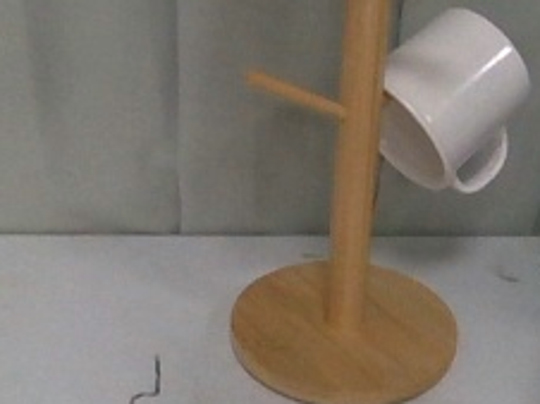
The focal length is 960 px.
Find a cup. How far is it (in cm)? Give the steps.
Location: (457, 77)
Edge pixels: (420, 185), (479, 16)
Apparent span = √((479 - 420)² + (185 - 16)²) = 179 px
Real span ≈ 9.1 cm
Distance from the camera = focal length · real span / apparent span = 960 · 9.1 / 179 = 48.8 cm
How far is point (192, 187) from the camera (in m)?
0.60
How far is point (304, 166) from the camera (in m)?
0.59
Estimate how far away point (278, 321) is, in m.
0.53
